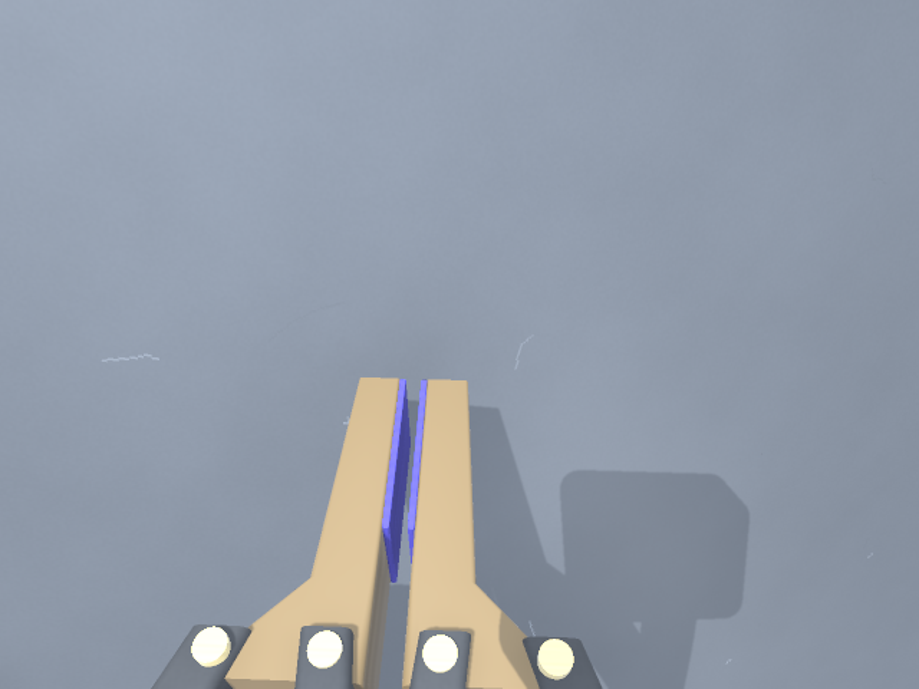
Question: Is the surface at (378,250) at a distance of less than 0.7 inches from the tips of the gripper fingers?
Answer: No

Question: If the gripper were to line up with the surface at (150,238), would it shift left or right?
Answer: left

Question: How distant is the surface at (420,59) from the gripper fingertips? (Unit: inches)
Answer: 2.6

Question: How far is the surface at (150,238) beyond where the jaws currently end, along the gripper axis? (Unit: inches)
Answer: 0.6

